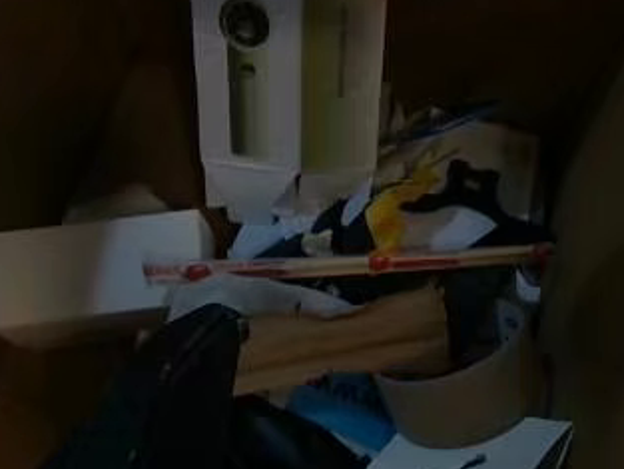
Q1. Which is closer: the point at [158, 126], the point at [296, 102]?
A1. The point at [296, 102]

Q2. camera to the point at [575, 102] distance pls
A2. 16.6 in

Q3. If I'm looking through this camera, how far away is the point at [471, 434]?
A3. 13.3 in

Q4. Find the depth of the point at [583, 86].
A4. 16.1 in

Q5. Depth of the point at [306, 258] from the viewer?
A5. 14.9 in

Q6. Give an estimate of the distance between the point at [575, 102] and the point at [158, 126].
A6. 9.0 in

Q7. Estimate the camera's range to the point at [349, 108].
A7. 14.9 in

